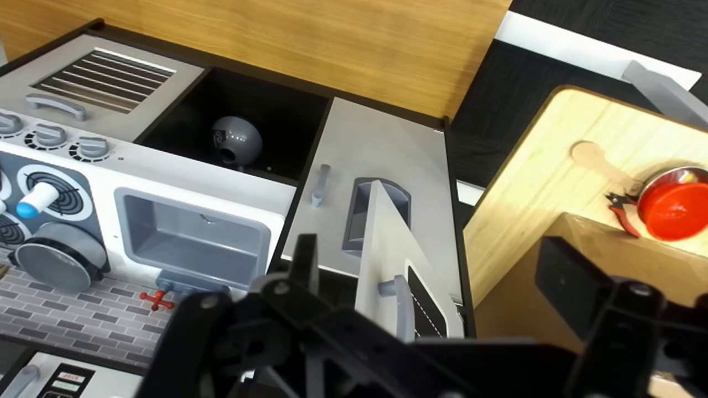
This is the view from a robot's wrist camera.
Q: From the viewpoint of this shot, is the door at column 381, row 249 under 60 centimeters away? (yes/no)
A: yes
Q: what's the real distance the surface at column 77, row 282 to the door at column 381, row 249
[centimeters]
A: The real-world distance between the surface at column 77, row 282 and the door at column 381, row 249 is approximately 62.5 centimeters.
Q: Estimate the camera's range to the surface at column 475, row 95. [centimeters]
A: Measured from the camera, the surface at column 475, row 95 is 135.9 centimeters away.
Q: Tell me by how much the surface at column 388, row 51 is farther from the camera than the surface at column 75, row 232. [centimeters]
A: The depth of the surface at column 388, row 51 exceeds that of the surface at column 75, row 232 by 25.8 centimeters.
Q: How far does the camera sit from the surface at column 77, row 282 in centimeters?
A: The surface at column 77, row 282 is at a depth of 72.4 centimeters.
